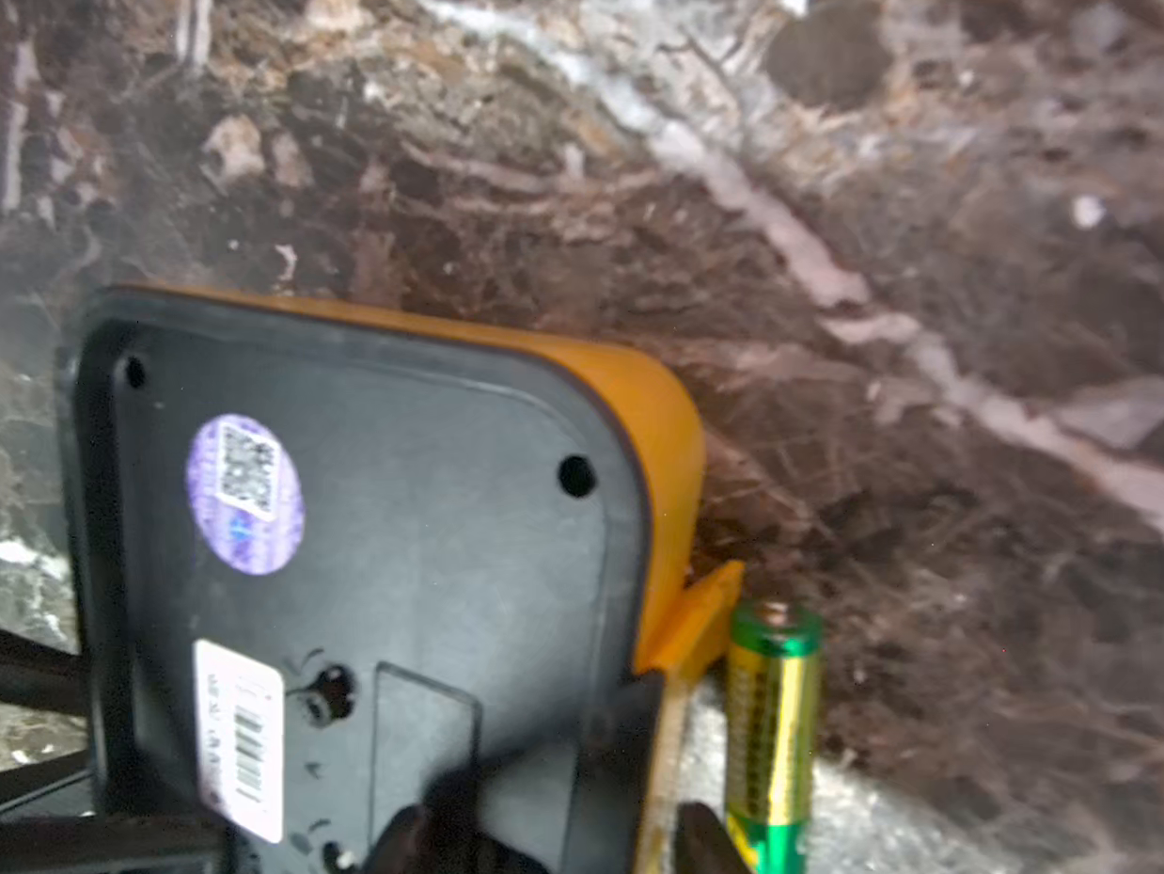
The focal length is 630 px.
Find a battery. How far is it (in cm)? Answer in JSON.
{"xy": [772, 753], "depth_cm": 9.7}
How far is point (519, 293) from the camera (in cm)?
11.2
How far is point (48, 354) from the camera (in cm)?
16.5
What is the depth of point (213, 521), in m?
0.10
